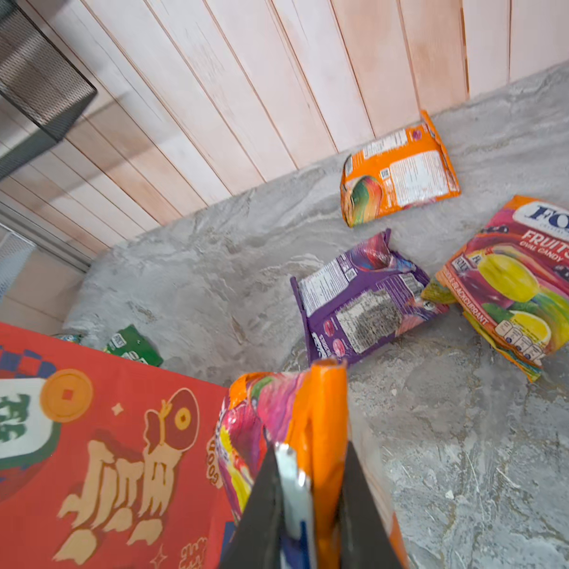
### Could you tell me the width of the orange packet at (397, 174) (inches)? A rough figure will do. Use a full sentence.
The orange packet at (397, 174) has a width of 6 in.

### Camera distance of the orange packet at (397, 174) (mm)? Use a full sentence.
From the lens, the orange packet at (397, 174) is about 410 mm away.

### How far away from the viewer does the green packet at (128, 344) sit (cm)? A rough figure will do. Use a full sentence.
In this image, the depth of the green packet at (128, 344) is roughly 53 cm.

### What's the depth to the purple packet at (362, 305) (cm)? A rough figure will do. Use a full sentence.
The purple packet at (362, 305) lies at roughly 34 cm from the camera.

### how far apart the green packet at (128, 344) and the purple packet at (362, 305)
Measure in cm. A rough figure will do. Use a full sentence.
The purple packet at (362, 305) lies at a distance from the green packet at (128, 344) of about 41 cm.

